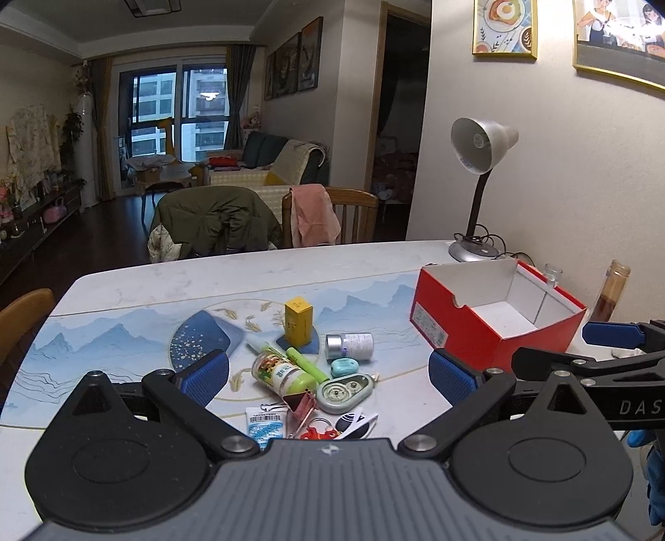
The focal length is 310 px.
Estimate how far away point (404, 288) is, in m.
0.687
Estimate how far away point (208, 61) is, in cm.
371.1
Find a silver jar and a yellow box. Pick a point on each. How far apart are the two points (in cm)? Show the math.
Silver jar: pixel (349, 346), depth ≈ 45.0 cm
Yellow box: pixel (298, 319), depth ≈ 46.2 cm
Offset across the image ≈ 8.5 cm
Depth offset = 46.2 − 45.0 = 1.2 cm
Distance = √(offset across the image² + depth offset²) = √(8.5² + 1.2²) = 8.6 cm
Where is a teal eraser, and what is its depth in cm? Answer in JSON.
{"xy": [344, 367], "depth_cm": 43.0}
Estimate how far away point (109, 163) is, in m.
3.682
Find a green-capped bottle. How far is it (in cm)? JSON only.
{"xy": [283, 373], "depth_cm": 37.9}
